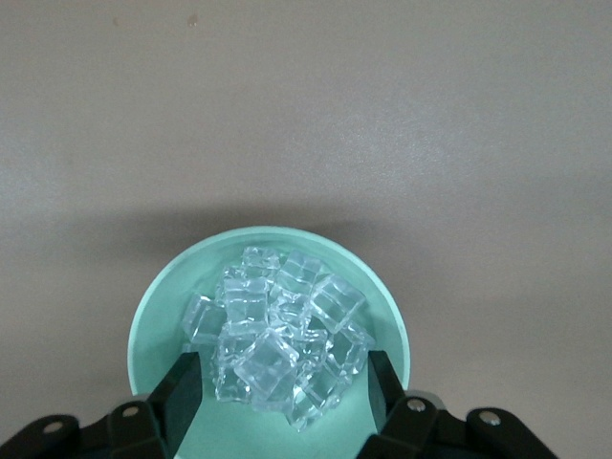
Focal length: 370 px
Say the depth of the surface at <337, 444>.
Answer: ~7.6 inches
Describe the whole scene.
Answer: A round, mint-green container holding a pile of clear, ice-like cubes sits on a plain greyish-beige surface. Two black gripper fingers reach in from the bottom of the view, one on each side of the cubes. The rest of the surface is mostly bare, with a soft shadow behind the container.
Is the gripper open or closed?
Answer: It's open.
Work out how far the bowl located at <159, 320> is from the camera's viewpoint.
Answer: ~7.4 inches
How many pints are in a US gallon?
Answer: There are 8 pints in a US gallon.
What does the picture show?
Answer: It shows a black gripper over a mint-green container of clear cubes on a plain greyish-beige surface.
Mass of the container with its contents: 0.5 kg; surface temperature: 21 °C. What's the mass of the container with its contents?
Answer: 0.5 kg
